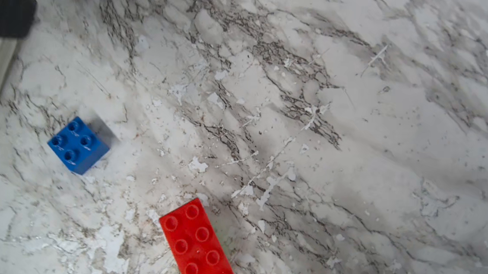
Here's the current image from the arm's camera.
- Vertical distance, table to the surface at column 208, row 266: 1.5 inches
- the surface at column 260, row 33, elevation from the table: 0.0 inches
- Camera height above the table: 9.7 inches
